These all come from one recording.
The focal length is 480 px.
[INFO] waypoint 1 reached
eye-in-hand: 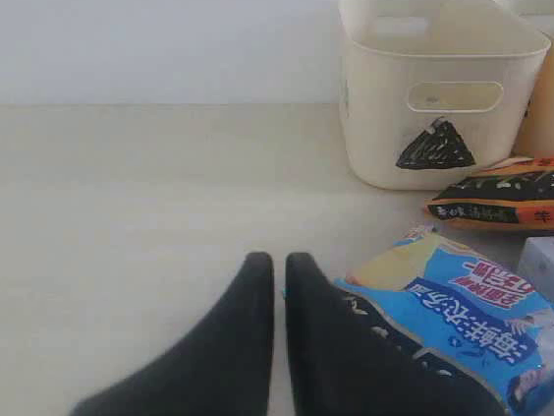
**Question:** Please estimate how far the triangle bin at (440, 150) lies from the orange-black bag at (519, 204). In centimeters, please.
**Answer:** 10.0cm

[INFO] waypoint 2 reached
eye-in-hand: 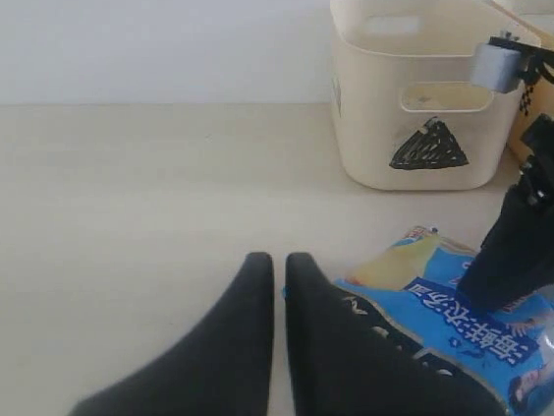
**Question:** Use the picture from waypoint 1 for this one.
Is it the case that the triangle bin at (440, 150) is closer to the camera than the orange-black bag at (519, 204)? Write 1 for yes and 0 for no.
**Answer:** 0

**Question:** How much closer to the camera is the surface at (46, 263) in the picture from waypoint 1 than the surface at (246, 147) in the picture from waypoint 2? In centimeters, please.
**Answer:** 15.8cm

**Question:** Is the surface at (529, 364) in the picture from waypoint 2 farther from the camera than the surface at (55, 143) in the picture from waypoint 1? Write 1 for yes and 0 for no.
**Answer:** 0

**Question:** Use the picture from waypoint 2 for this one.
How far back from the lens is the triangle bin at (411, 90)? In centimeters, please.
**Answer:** 41.8cm

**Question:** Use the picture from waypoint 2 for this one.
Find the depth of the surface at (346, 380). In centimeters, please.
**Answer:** 6.3cm

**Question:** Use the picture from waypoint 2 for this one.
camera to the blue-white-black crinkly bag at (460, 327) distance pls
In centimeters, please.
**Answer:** 26.1cm

